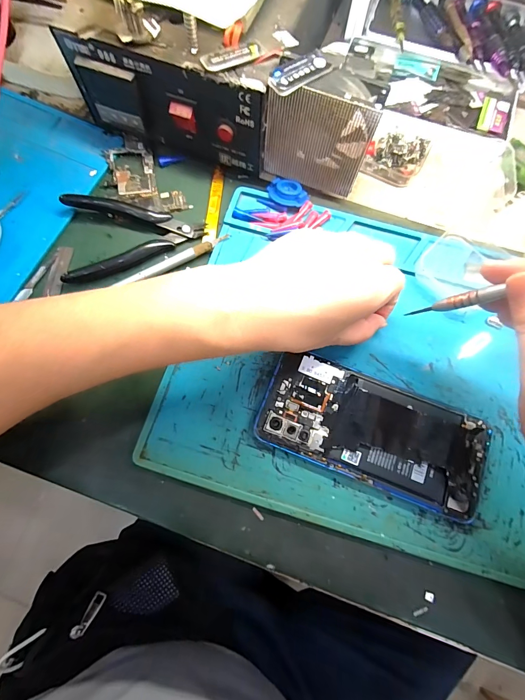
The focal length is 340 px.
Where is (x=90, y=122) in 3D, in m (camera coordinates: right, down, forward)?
(-0.162, -0.214, 0.316)

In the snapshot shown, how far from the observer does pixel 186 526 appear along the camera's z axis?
231mm

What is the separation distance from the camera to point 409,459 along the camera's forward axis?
9.31 inches

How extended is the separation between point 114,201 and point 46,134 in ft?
0.32

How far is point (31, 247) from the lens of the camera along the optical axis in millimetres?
285

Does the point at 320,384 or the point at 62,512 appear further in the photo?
the point at 62,512

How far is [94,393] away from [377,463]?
8.40 inches

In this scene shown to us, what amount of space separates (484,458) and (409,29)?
437mm

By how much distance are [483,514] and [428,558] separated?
1.99 inches

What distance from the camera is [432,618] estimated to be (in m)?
0.22

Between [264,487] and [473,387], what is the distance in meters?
0.18

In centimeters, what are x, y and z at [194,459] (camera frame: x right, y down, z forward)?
(-4.9, 7.8, 24.1)

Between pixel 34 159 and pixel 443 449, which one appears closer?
pixel 443 449

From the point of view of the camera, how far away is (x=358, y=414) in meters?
0.24

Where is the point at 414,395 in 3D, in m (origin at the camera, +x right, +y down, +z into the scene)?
(0.113, 0.034, 0.250)

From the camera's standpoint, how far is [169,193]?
0.30 m

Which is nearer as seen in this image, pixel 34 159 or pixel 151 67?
pixel 151 67

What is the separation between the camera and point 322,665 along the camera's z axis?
1.314 ft

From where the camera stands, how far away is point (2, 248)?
0.925 ft

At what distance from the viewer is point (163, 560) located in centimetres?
37.9

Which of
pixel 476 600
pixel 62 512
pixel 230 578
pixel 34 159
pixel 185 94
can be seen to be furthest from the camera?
pixel 62 512

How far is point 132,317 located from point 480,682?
1.21 m

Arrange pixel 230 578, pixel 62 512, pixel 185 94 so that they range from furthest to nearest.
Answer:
1. pixel 62 512
2. pixel 230 578
3. pixel 185 94
